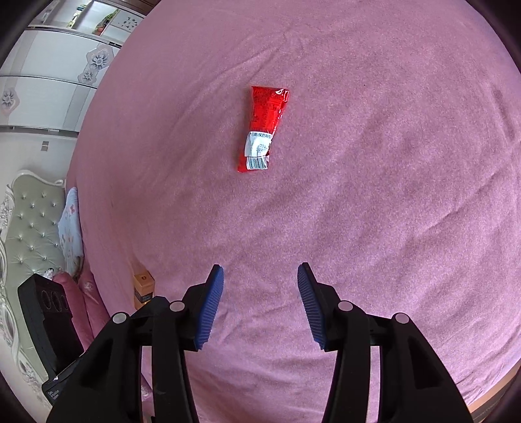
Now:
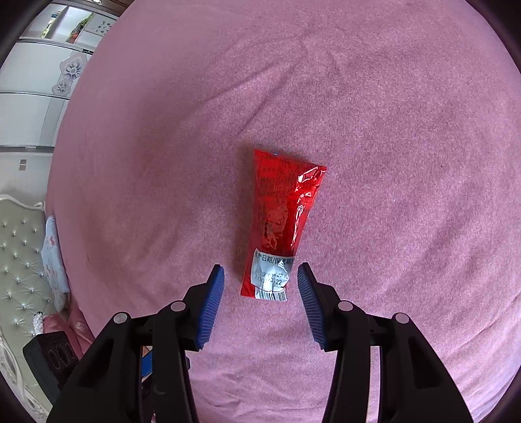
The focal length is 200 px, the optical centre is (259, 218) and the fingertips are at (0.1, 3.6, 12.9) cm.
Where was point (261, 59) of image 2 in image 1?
[261, 46]
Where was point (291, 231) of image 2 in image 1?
[269, 119]
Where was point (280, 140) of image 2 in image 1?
[267, 84]
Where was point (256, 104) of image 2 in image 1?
[256, 69]
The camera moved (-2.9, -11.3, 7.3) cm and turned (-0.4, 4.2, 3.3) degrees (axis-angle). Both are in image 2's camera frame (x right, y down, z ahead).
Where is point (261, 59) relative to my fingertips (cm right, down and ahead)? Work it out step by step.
In image 1: (261, 46)
Lens distortion: too large to triangulate
Depth ~ 13.2 cm
Right of the camera ~ 0.2 cm
Down from the camera ~ -13.7 cm
From the fingertips = (right, down, depth) - fingertips = (0.2, -13.7, 13.2) - (0.1, 3.6, 12.9) = (0.1, -17.3, 0.3) cm
Between the fingers? no
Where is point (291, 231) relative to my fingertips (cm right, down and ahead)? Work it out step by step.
In image 1: (269, 119)
Lens distortion: too large to triangulate
Depth ~ 11.6 cm
Right of the camera = (x - centre x) * depth / focal length = (291 - 259) * 11.6 / 200 = 1.9 cm
Down from the camera = (y - centre y) * depth / focal length = (231 - 218) * 11.6 / 200 = 0.8 cm
From the fingertips = (right, down, depth) - fingertips = (1.9, 0.8, 11.6) - (0.1, 3.6, 12.9) = (1.8, -2.8, -1.3) cm
Between the fingers? no
